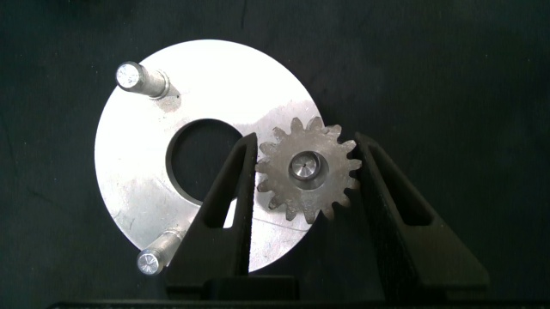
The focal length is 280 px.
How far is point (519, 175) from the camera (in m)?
0.157
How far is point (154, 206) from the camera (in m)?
0.164
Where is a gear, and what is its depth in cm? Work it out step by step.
Position in the image: (306, 166)
Edges: (308, 124), (308, 222)
Size in pixels = 222 - 124 = 98 px
Real size ≈ 3.8 cm
Depth = focal length × real size / size in pixels = 280 × 3.8 / 98 = 10.9 cm
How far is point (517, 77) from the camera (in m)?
0.152
